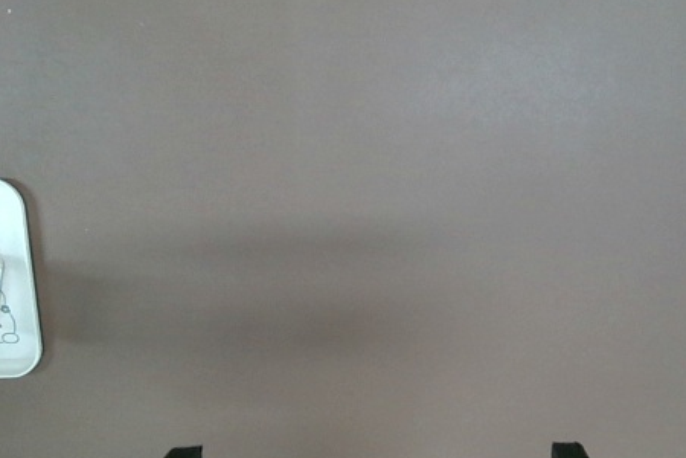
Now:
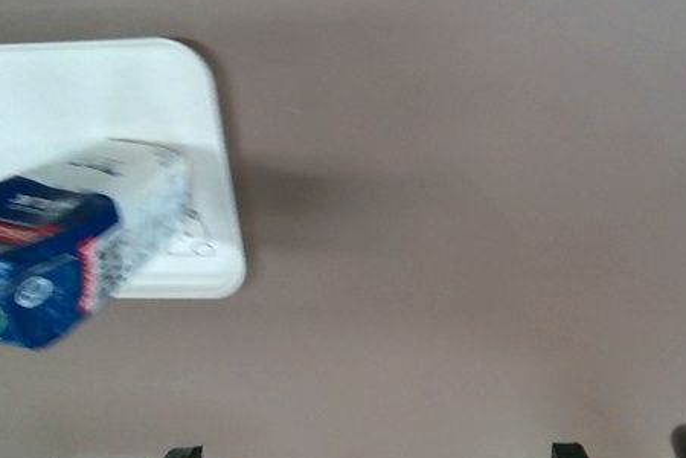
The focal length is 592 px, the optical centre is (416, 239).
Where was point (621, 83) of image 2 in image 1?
[309, 212]
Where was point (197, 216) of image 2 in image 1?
[7, 310]
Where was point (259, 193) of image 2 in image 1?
[57, 292]
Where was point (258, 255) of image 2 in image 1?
[54, 342]
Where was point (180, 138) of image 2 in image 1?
[0, 250]
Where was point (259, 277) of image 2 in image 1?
[54, 360]
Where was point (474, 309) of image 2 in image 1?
[224, 387]
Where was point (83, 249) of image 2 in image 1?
out of view
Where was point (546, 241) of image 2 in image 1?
[272, 330]
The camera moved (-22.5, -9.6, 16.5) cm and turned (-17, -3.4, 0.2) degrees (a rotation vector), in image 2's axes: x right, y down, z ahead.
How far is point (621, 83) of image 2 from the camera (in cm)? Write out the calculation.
Match in image 1: (309, 212)
Lens distortion: small
Without the rotation = (309, 212) rotated by (17, 3.4, -0.2) degrees = (339, 29)
Parallax in x = 339 − 621 = -282 px
Pixels from centre = 339 − 416 = -77 px
Depth = (focal length × move right − pixels from centre × move ahead) ÷ parallax = (592 × (-22.5) − (-77) × 16.5) ÷ (-282) = (-13320 − (-1270.5)) ÷ (-282) = -12049.5 ÷ (-282) = 42.7 cm
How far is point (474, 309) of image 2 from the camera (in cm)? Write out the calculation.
Match in image 1: (224, 387)
Lens distortion: small
Without the rotation = (224, 387) rotated by (17, 3.4, -0.2) degrees = (267, 208)
Parallax in x = 267 − 474 = -207 px
Pixels from centre = 267 − 416 = -149 px
Depth = (focal length × move right − pixels from centre × move ahead) ÷ parallax = (592 × (-22.5) − (-149) × 16.5) ÷ (-207) = (-13320 − (-2458.5)) ÷ (-207) = -10861.5 ÷ (-207) = 52.5 cm
